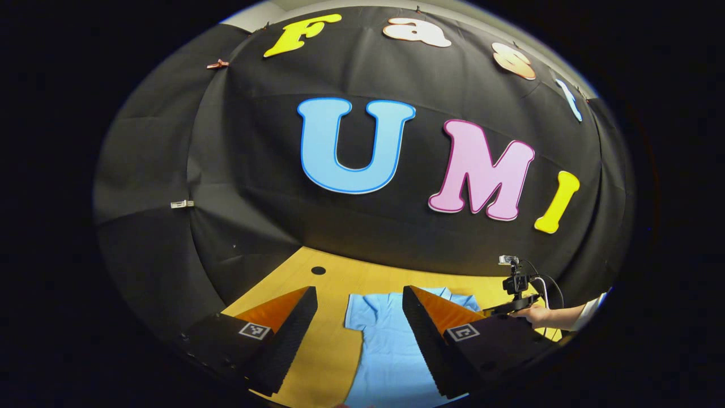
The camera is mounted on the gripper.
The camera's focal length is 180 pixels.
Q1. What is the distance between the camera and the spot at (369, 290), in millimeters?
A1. 547mm.

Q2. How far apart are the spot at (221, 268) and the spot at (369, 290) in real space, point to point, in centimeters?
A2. 62.9cm.

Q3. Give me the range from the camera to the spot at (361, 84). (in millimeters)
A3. 391mm.

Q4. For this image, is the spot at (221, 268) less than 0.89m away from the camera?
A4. Yes.

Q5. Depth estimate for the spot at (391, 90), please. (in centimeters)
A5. 39.1cm.

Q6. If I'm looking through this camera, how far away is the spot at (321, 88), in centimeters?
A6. 40.3cm.

